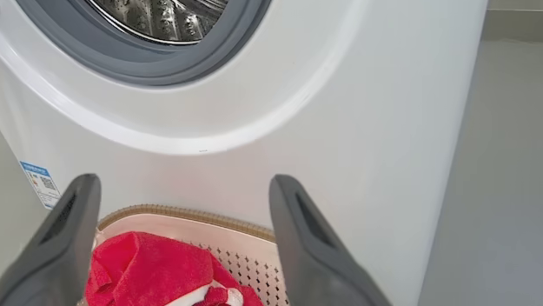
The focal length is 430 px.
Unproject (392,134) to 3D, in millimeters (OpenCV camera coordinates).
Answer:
(93, -15, 371)

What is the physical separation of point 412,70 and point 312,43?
79mm

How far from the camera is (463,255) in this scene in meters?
0.645

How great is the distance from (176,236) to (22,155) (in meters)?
0.305

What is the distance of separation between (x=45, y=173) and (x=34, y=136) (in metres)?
0.081

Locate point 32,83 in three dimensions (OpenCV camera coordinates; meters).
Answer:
(-0.305, -0.091, 0.499)

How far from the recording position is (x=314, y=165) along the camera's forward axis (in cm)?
41.9

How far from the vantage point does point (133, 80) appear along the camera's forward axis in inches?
17.90

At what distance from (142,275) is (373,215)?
0.229 meters

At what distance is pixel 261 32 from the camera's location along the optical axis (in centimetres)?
37.3

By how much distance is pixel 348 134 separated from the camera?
0.384m

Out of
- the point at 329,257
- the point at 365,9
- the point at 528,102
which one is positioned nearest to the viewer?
the point at 329,257

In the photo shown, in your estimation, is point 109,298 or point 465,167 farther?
point 465,167

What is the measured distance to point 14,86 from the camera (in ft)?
1.669

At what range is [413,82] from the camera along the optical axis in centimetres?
33.7

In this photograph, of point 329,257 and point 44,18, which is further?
point 44,18

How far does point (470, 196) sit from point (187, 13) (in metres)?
0.540

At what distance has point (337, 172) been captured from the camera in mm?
415

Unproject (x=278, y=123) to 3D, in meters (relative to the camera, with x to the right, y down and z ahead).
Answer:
(0.005, -0.027, 0.401)

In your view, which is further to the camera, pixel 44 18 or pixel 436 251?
pixel 436 251

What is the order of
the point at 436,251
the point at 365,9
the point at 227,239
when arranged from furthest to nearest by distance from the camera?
the point at 436,251 > the point at 227,239 > the point at 365,9

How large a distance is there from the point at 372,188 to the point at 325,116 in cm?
8.3

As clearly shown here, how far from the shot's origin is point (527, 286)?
0.603 metres
